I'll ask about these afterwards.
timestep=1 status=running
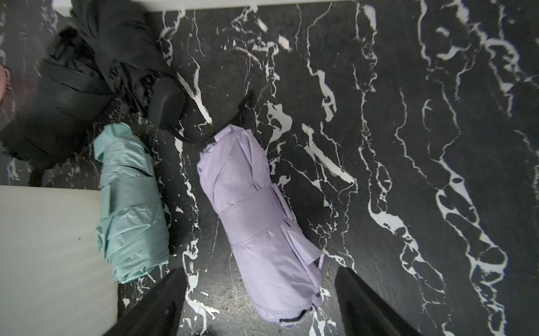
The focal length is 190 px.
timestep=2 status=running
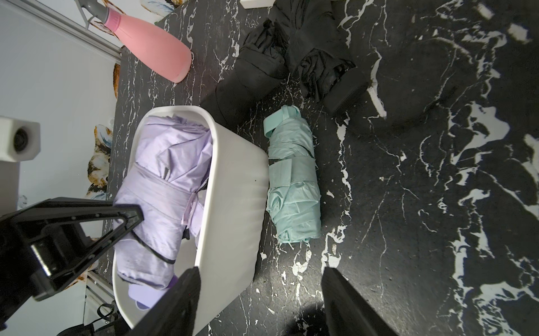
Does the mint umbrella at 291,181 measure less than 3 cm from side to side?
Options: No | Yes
No
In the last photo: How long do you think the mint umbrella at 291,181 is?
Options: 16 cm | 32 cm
16 cm
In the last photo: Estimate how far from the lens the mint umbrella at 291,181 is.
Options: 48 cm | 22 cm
22 cm
